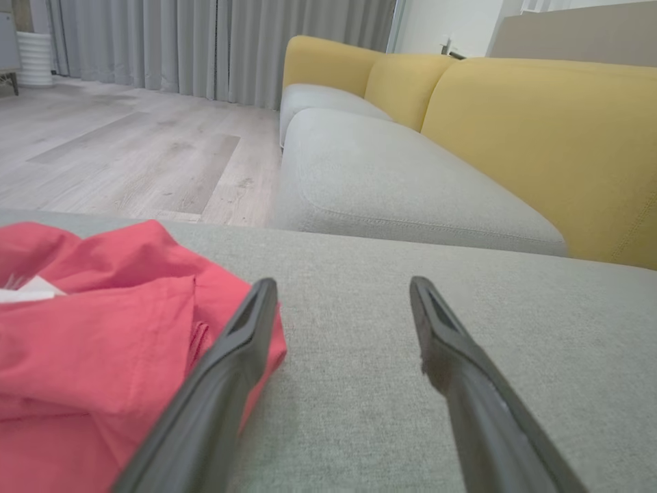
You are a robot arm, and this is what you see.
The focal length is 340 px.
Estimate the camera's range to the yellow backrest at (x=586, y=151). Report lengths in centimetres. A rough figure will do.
Looks like 69 cm.
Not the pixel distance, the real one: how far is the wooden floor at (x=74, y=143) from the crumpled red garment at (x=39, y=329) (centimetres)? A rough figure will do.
That's roughly 186 cm.
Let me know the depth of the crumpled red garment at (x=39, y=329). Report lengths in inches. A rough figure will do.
Its depth is about 5 in.
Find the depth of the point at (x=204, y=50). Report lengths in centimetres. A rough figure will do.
I'd estimate 306 cm.
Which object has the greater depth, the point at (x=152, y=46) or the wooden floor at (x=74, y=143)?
The point at (x=152, y=46) sits farther back.
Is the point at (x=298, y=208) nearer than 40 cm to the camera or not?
no
